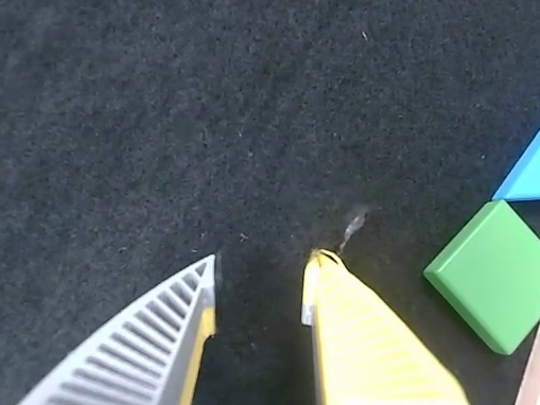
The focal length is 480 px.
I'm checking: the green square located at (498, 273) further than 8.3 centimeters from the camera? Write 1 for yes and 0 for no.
1

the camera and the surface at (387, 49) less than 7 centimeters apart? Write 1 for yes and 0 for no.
0

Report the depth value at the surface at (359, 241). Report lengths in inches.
It's about 6.0 inches away.

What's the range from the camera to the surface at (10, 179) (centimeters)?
That's 13.4 centimeters.

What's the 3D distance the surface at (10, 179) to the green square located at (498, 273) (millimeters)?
Looks like 147 millimeters.

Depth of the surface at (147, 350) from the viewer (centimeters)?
I'd estimate 9.4 centimeters.

